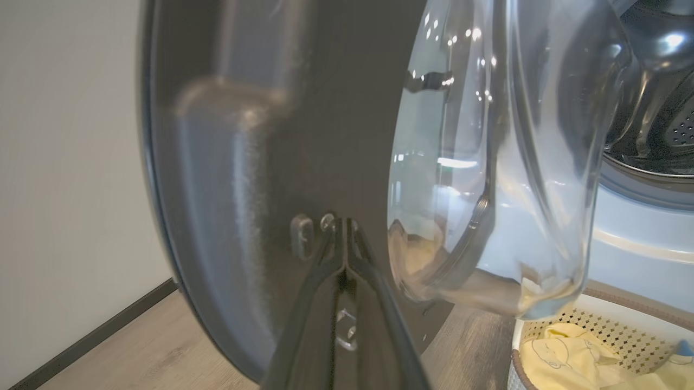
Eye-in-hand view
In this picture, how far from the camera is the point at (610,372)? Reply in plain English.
41.1cm from the camera.

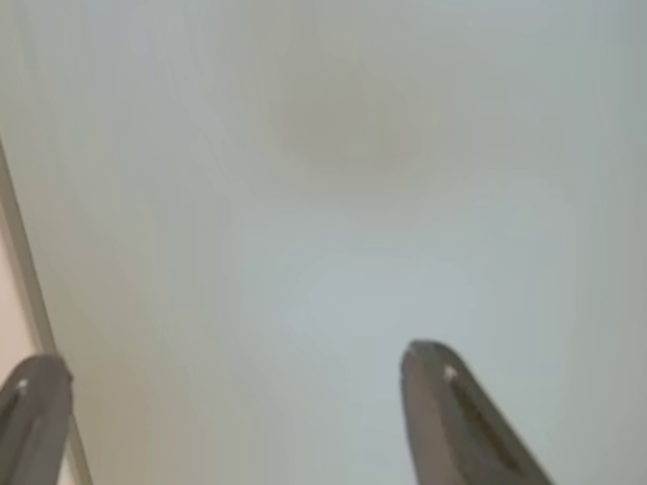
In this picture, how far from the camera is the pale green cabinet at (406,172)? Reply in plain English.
41.9cm from the camera.

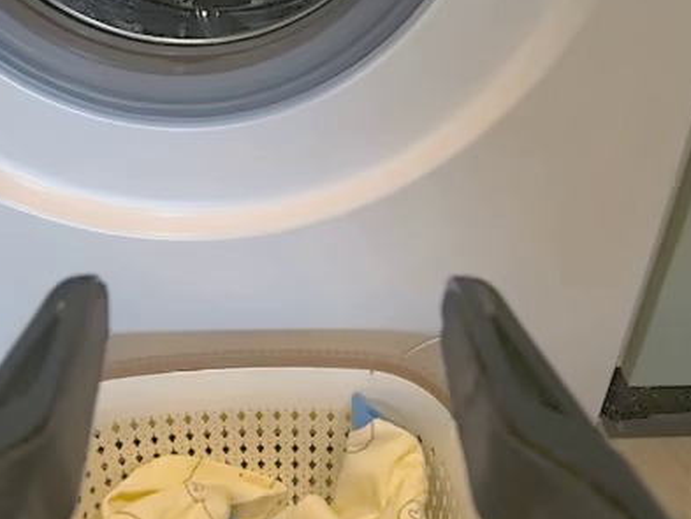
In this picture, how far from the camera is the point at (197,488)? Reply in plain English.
60.4cm from the camera.

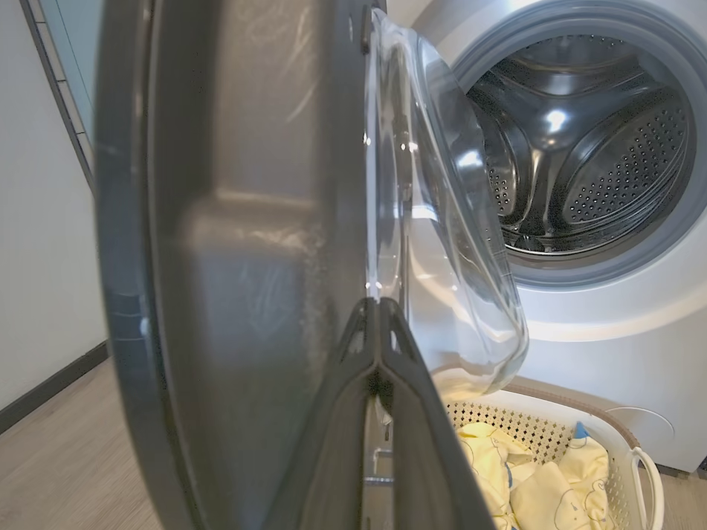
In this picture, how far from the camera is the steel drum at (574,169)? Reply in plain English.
41.3cm from the camera.

